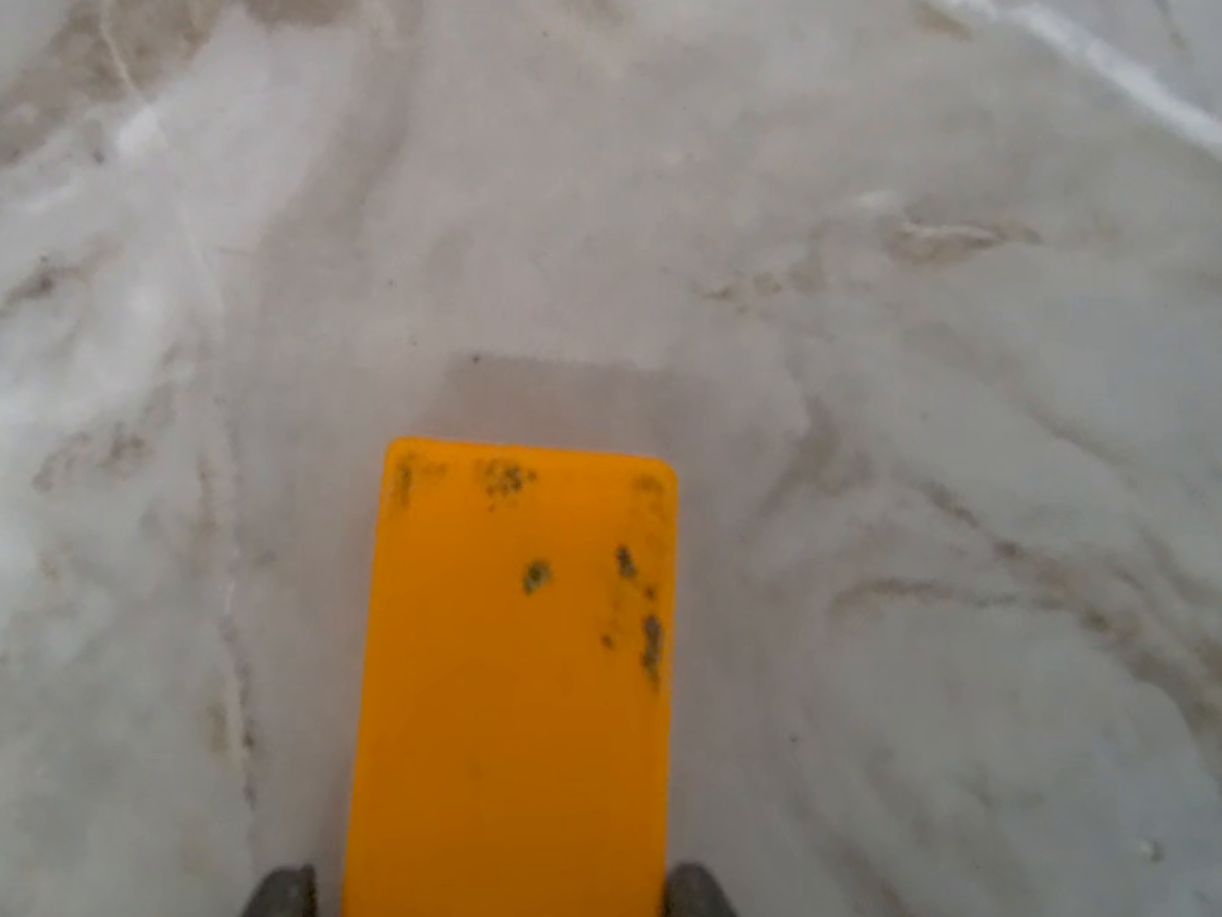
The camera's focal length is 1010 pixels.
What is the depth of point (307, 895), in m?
0.089
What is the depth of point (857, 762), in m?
0.103
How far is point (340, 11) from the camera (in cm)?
12.6
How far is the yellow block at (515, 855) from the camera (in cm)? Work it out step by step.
Physical span ≈ 2.6 cm
Endpoints: (348, 849), (664, 861)
Span in pixels = √((664 − 348)² + (861 − 849)²) = 316 px
Distance = focal length × physical span / span in pixels = 1010 × 2.6 / 316 = 8.3 cm
